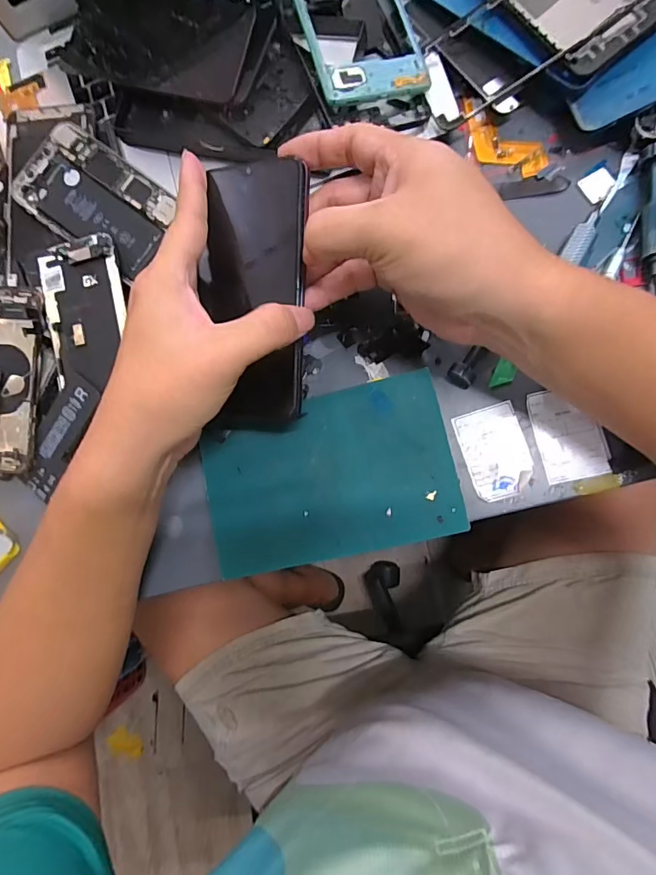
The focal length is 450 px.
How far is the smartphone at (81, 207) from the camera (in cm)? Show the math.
Edges: (30, 157), (157, 250)
Real size across the view ~ 11.9 cm
Apparent size = sqrt((157 - 30)**2 + (250 - 157)**2) = 157 px
Depth = focal length * real size / apparent size = 450 * 11.9 / 157 = 34.1 cm
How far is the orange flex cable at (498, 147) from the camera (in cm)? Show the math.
Edges: (464, 108), (550, 162)
Real size across the view ~ 7.2 cm
Apparent size = sqrt((550 - 464)**2 + (162 - 108)**2) = 102 px
Depth = focal length * real size / apparent size = 450 * 7.2 / 102 = 31.8 cm
